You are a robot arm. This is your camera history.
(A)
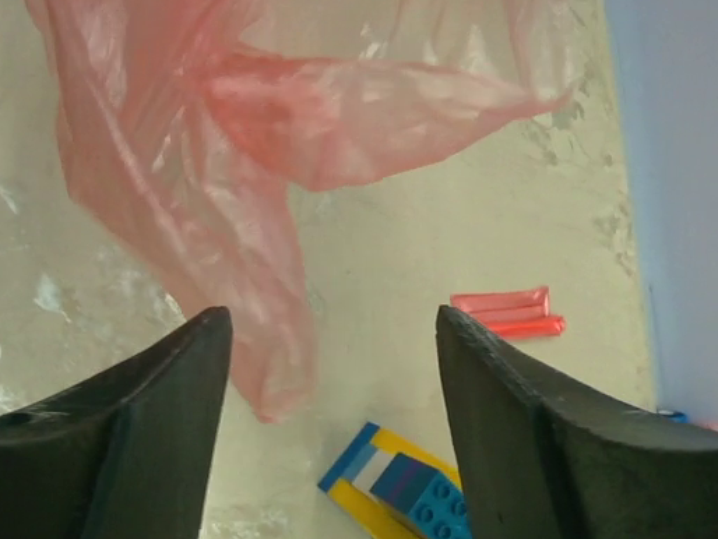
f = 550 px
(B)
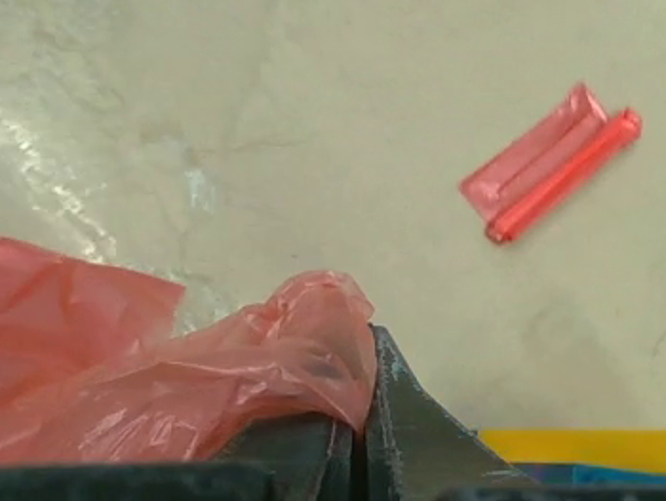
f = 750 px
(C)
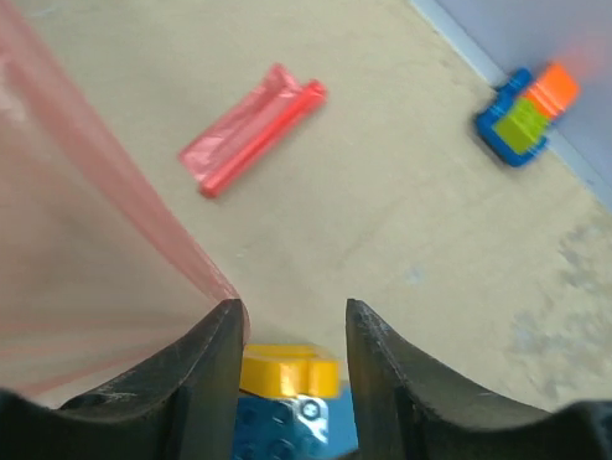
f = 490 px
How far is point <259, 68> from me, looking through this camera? 15.1 inches
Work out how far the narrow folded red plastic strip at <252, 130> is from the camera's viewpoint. 14.6 inches
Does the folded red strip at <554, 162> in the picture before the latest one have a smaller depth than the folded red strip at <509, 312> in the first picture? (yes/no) Yes
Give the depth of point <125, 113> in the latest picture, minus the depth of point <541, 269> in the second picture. -2.4 inches
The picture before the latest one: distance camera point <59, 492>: 1.3 inches
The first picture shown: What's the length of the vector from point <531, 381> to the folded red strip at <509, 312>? 17.2 inches
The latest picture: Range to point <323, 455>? 8.7 inches
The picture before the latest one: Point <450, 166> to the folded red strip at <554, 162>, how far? 2.5 inches
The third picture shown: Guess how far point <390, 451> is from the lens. 3.0 inches
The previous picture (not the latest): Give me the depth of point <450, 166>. 16.3 inches
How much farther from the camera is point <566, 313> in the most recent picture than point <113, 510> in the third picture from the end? 13.7 inches
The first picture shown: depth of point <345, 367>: 17.5 inches
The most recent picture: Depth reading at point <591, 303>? 16.9 inches
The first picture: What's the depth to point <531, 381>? 3.7 inches
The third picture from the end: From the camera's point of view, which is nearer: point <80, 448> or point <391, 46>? Point <80, 448>
